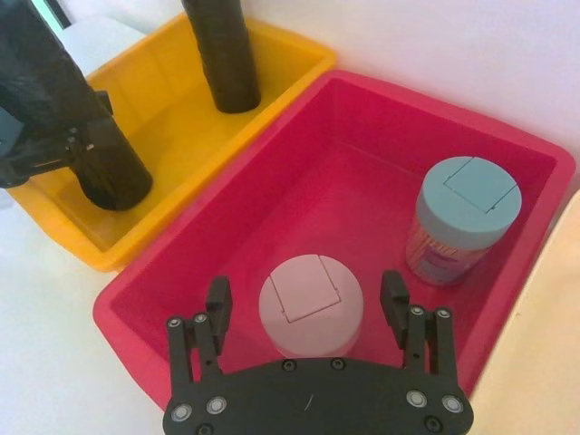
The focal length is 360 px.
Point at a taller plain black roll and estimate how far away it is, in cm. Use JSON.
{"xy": [218, 23], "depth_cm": 27.6}
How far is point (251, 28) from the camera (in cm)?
31.9
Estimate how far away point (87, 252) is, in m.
0.214
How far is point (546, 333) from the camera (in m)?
0.220
